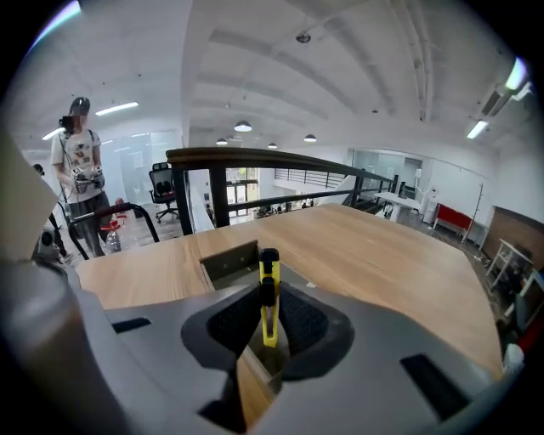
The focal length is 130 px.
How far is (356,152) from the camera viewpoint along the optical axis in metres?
4.47

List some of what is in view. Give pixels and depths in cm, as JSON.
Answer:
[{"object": "box", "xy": [227, 259], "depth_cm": 21.3}]

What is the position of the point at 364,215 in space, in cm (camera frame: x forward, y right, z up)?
(60.9, 49.9, 1.6)

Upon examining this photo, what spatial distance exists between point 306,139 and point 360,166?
254.1 cm

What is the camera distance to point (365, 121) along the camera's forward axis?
8.455 ft

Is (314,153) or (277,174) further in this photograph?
(277,174)

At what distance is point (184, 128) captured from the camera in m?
3.31

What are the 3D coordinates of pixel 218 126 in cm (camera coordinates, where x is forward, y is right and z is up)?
(382.8, -188.7, 329.1)

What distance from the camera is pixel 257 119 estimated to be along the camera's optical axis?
11.590ft

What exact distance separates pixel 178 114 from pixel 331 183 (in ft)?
22.06

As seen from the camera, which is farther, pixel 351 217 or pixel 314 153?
pixel 314 153

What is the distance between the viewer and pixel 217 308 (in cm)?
6.1

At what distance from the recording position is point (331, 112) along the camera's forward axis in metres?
2.74

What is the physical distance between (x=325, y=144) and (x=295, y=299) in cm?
554.6

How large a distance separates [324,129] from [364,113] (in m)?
1.42

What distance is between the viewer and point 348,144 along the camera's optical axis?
12.548ft

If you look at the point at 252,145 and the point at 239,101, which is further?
the point at 252,145

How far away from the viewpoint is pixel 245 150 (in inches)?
17.96
